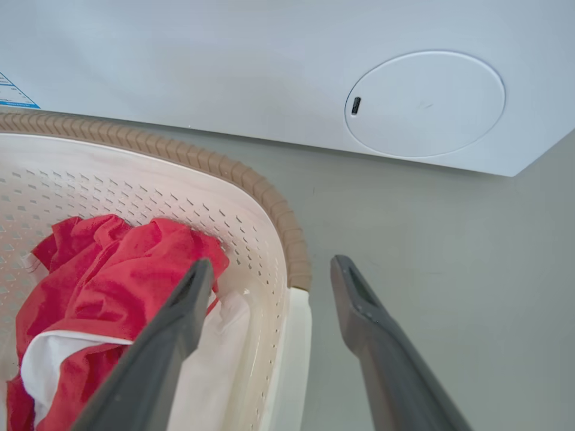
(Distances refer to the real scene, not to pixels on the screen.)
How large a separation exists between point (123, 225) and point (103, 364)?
102 mm

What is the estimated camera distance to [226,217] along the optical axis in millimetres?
181

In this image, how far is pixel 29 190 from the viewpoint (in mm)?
202

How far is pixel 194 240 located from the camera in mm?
196

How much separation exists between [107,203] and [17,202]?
74 mm

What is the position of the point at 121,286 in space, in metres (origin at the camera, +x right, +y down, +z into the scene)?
(-0.098, 0.042, 0.164)

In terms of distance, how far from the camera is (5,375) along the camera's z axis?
21.7cm

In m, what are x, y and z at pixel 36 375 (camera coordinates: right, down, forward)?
(-0.134, 0.086, 0.141)

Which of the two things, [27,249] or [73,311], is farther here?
[27,249]

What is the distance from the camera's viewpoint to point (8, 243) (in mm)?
217

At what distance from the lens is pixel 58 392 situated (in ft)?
0.454

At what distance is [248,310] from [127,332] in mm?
89

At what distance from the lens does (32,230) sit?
0.224m

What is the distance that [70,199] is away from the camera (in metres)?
0.210
